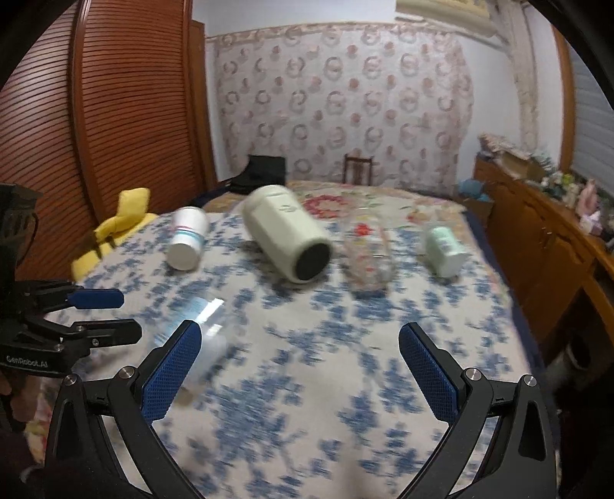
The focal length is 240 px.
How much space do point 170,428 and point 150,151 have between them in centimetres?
114.6

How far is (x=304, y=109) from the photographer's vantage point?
1.76m

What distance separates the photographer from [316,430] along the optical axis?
14.9cm

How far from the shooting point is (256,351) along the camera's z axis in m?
0.21

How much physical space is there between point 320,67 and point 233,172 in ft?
4.39

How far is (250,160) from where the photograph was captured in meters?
1.33

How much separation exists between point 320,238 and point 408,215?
0.94m

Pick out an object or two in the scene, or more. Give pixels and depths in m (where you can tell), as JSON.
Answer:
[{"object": "small green jar", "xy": [445, 245], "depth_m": 0.274}, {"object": "cup", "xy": [214, 343]}, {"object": "clear bottle", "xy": [368, 261]}]

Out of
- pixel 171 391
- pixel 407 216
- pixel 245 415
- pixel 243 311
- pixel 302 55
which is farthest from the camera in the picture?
pixel 302 55

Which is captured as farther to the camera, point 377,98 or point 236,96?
point 236,96

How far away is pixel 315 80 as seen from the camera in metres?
1.60

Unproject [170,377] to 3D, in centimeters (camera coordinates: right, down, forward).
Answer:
(-5.1, 4.8, 7.3)

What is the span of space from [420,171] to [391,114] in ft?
1.81

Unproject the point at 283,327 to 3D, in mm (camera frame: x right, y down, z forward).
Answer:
(-18, 76, 239)

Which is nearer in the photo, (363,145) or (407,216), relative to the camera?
(407,216)

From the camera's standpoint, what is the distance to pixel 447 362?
0.07 m

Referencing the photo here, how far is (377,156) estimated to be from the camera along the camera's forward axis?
185.8 cm

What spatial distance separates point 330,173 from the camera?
80.56 inches
